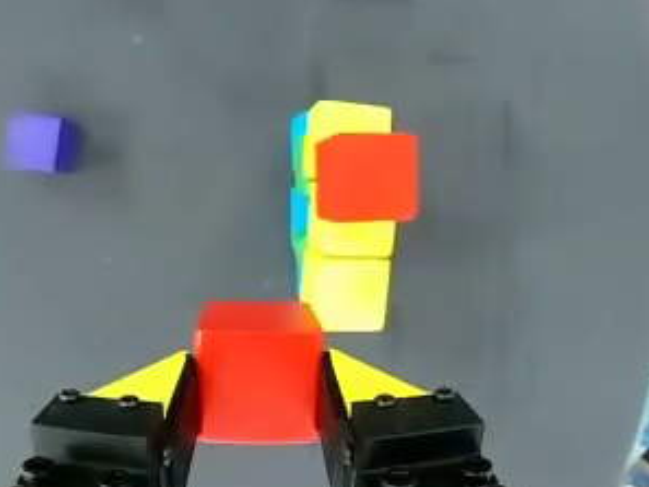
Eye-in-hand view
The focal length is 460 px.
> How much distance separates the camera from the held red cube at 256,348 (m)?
Around 0.101 m.
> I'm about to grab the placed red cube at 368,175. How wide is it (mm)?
Somewhere near 36 mm.
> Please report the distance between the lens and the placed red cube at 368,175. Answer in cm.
15.1 cm.
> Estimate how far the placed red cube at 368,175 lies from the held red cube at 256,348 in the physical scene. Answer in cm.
I get 7.4 cm.
